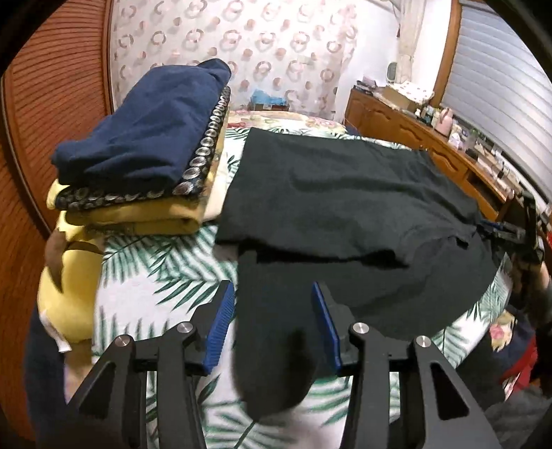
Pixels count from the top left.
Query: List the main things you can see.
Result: I can see a bed, a dark garment, a stack of folded fabric, a curtain, a wooden cabinet, a window blind and gripper fingers.
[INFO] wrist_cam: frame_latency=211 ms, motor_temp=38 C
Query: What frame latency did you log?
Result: 211 ms
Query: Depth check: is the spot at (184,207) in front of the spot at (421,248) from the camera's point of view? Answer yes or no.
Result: yes
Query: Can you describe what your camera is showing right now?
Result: I'm looking at a bedroom with a dark garment laid out on a bed that has a white sheet with green leaves. A pile of folded fabric sits on the left, and there is a patterned curtain at the back and a cluttered wooden cabinet on the right. My black and blue gripper fingers reach in from the bottom, and part of another gripper shows at the right edge.
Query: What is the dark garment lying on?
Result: The leaf-print bedsheet
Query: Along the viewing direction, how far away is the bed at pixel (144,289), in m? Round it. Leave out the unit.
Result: 0.15
